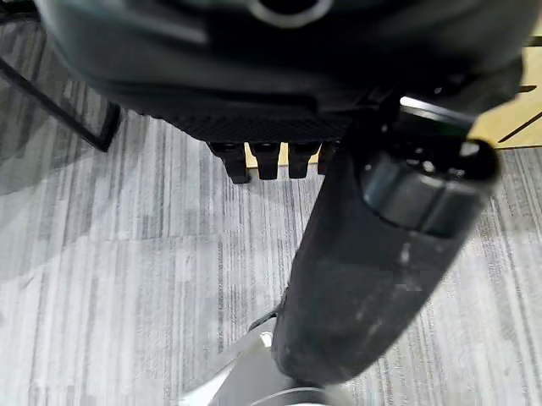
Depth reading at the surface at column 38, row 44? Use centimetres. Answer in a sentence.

The scene depth at the surface at column 38, row 44 is 75.7 centimeters.

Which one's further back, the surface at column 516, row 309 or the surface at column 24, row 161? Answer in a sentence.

Of the surface at column 516, row 309 and the surface at column 24, row 161, the more remote from the camera is the surface at column 24, row 161.

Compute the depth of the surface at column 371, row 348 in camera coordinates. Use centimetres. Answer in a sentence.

Along the camera's viewing axis, the surface at column 371, row 348 is 7.6 centimeters out.

